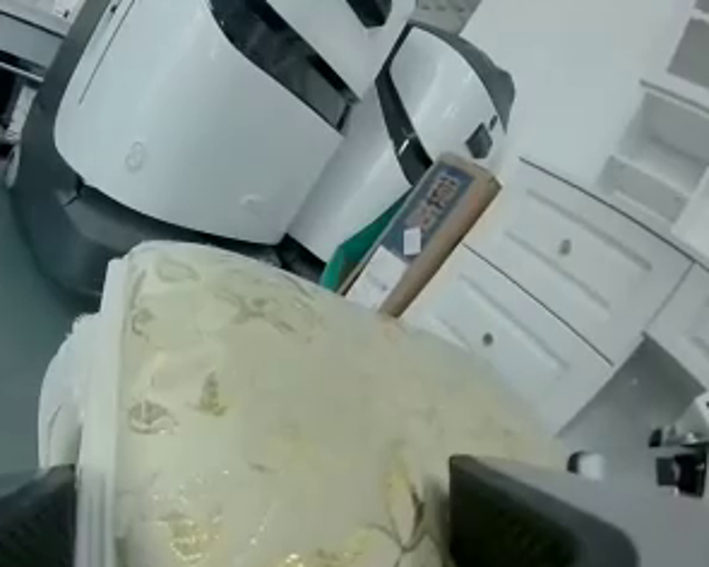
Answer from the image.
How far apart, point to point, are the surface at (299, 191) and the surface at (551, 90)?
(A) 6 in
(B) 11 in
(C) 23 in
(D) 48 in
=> (D) 48 in
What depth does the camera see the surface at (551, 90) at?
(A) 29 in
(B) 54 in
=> (B) 54 in
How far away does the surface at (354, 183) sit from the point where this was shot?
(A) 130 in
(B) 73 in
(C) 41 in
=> (C) 41 in
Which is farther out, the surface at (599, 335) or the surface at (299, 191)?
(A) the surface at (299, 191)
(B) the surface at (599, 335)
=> (A) the surface at (299, 191)
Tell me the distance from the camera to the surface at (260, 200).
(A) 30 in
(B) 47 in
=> (A) 30 in
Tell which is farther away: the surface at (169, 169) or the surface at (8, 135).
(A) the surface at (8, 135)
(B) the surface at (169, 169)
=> (A) the surface at (8, 135)
